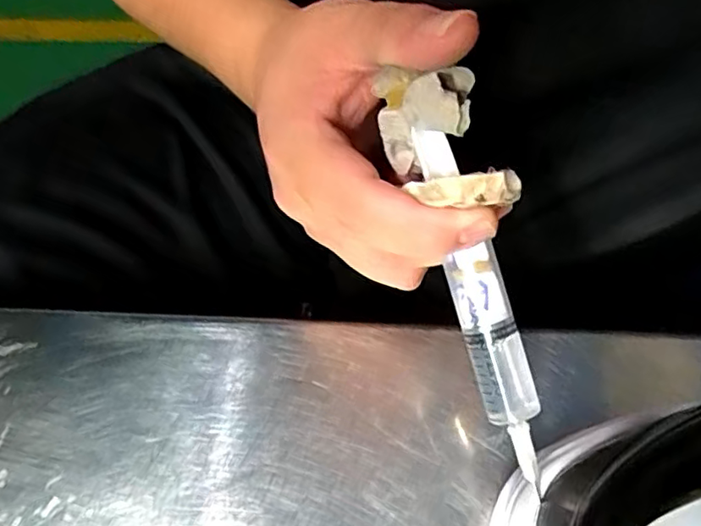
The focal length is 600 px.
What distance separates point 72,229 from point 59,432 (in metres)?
0.130

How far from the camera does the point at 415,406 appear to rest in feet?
0.800

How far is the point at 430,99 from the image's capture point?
0.175 meters

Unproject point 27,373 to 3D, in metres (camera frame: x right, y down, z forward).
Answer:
(-0.130, 0.045, 0.249)

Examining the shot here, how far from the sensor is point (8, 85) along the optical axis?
1299mm

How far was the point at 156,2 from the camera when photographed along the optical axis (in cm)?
29.8

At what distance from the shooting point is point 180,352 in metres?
0.255

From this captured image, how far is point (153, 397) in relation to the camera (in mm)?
246

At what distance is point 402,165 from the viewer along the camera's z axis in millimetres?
191

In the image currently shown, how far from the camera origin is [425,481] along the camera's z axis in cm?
23.2

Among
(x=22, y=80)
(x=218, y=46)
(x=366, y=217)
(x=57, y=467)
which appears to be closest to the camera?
(x=366, y=217)

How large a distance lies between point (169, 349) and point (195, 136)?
0.537 feet

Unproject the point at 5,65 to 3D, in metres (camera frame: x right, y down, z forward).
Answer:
(-0.720, -0.413, 1.286)

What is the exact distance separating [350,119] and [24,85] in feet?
4.461

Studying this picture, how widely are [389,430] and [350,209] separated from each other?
0.349 feet

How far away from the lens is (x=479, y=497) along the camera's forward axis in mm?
228

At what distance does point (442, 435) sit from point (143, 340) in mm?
129

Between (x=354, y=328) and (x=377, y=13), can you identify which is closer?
(x=377, y=13)

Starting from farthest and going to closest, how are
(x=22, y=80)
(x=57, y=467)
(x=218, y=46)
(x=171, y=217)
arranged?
1. (x=22, y=80)
2. (x=171, y=217)
3. (x=218, y=46)
4. (x=57, y=467)

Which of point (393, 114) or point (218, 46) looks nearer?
point (393, 114)

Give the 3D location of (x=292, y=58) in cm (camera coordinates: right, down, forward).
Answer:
(-2.0, -7.0, 20.6)

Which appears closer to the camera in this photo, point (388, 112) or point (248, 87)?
point (388, 112)
